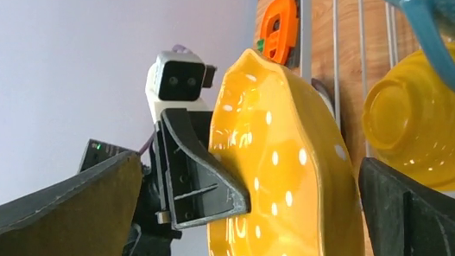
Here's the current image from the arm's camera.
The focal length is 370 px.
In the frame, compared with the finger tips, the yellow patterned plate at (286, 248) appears lower.
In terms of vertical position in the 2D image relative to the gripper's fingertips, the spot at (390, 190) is further down.
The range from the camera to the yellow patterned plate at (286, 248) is 190 millimetres.
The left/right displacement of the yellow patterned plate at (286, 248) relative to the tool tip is 18 millimetres to the right.
